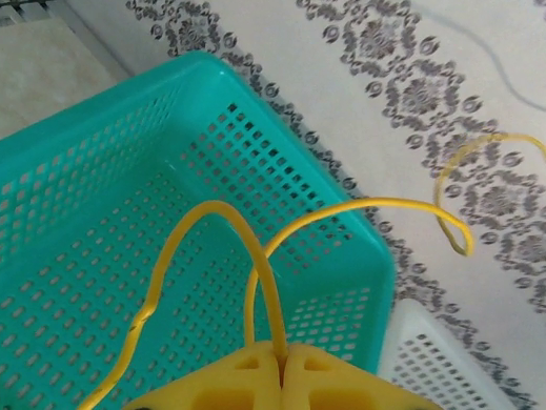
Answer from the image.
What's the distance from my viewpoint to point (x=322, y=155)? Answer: Roughly 41.5 cm.
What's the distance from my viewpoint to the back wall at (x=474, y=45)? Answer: Roughly 31.9 cm.
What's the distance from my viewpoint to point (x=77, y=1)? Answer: Roughly 43.7 cm.
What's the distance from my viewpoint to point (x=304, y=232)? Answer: Roughly 39.6 cm.
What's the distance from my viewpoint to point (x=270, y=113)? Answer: Roughly 36.4 cm.
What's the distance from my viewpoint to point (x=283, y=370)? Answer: Roughly 7.8 cm.
